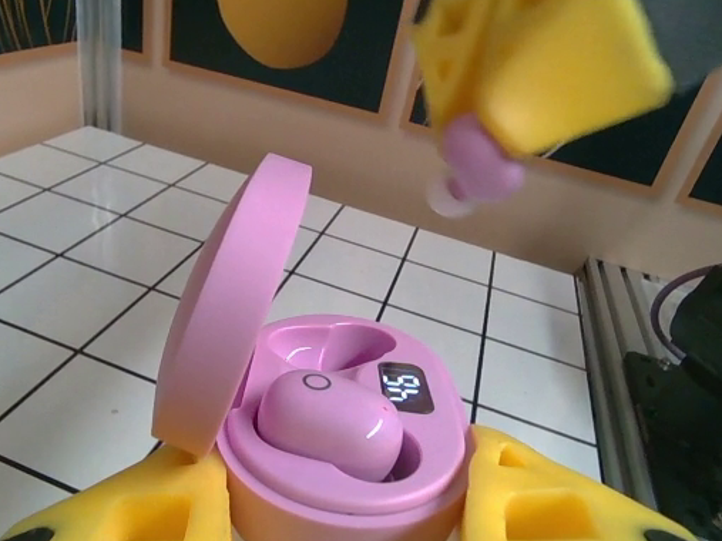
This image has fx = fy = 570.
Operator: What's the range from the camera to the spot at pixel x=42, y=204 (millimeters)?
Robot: 583 millimeters.
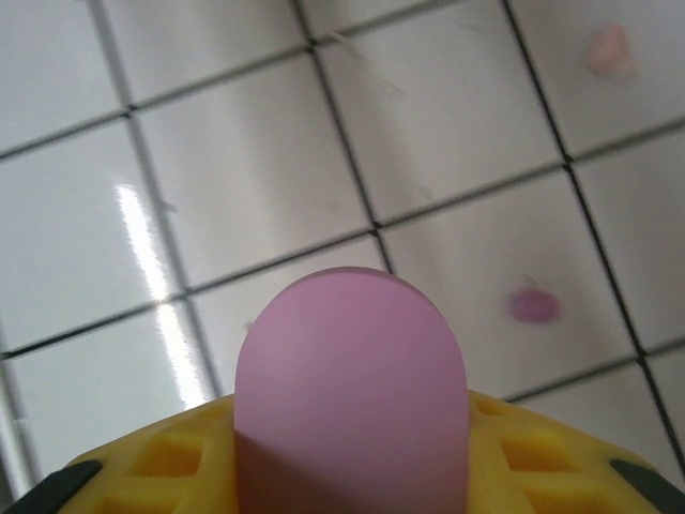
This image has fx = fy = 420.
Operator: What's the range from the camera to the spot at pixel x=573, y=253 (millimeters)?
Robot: 204 millimeters.
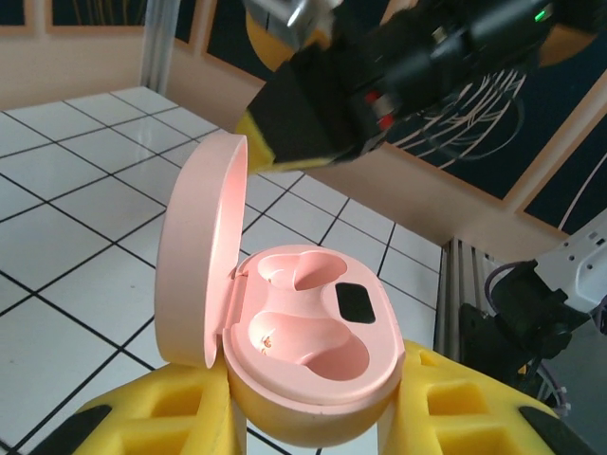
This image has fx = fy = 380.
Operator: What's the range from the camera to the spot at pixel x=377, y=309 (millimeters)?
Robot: 89 millimeters.
